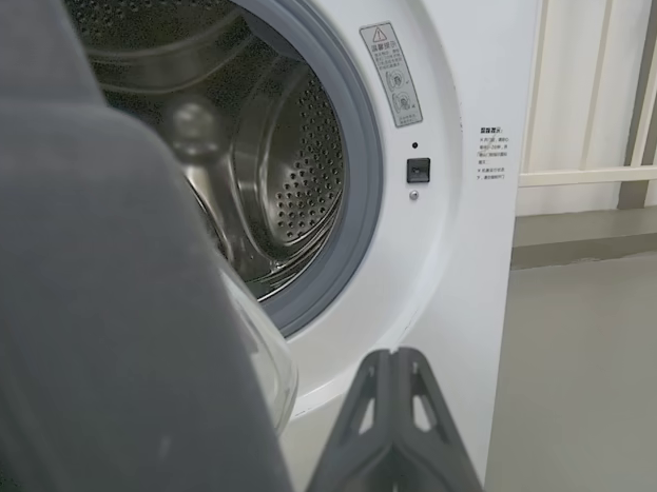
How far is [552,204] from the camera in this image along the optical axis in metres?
1.536

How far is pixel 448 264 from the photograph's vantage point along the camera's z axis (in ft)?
1.521

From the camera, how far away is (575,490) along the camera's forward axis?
2.103 feet

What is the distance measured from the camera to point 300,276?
48.0 centimetres

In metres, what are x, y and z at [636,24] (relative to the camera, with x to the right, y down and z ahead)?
(0.779, -0.568, 1.242)

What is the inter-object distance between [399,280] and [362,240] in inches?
2.18

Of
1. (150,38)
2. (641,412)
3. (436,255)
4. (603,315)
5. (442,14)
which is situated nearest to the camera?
(442,14)

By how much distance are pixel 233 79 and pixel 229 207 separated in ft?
0.557

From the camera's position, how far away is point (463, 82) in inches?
15.96

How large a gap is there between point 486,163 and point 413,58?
10.5 centimetres

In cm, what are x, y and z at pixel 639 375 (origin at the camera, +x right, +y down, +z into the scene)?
(56.3, 23.7, 86.3)

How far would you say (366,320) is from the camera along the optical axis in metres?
0.488

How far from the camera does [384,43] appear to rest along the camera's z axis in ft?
1.309

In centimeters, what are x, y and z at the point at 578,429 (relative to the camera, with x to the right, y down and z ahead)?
(38.7, 28.8, 75.0)

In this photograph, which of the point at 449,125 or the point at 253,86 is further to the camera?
the point at 253,86

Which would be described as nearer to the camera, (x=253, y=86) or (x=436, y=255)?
(x=436, y=255)

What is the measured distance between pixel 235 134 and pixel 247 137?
0.015 m

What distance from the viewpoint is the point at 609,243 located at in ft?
4.468

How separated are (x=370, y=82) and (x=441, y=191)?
0.110 metres

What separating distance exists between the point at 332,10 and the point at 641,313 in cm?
102.5

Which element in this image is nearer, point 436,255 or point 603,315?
point 436,255

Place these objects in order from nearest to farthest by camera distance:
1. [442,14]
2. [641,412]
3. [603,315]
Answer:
[442,14], [641,412], [603,315]

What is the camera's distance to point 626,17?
1.231m
